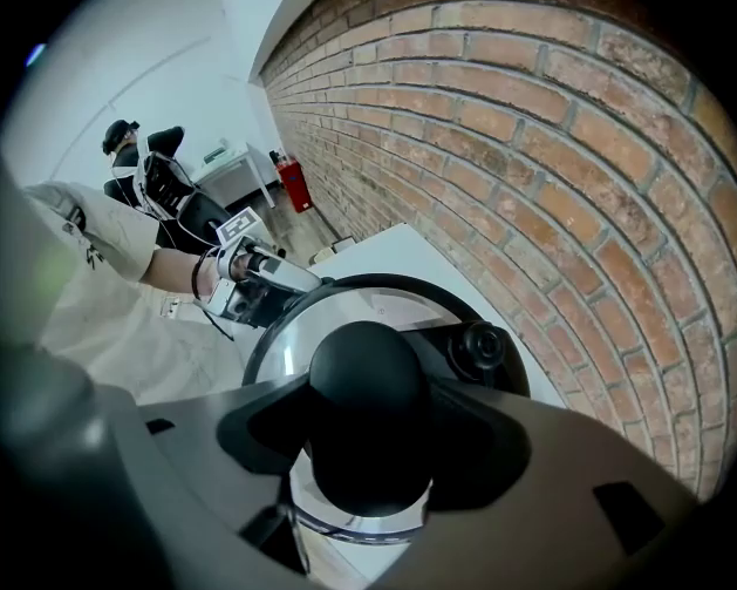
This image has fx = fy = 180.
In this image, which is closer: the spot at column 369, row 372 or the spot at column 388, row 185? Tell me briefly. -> The spot at column 369, row 372, I think.
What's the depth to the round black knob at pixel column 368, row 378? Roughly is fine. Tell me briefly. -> The round black knob at pixel column 368, row 378 sits about 0.09 m away.
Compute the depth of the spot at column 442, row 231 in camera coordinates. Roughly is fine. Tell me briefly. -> Estimated at 0.41 m.
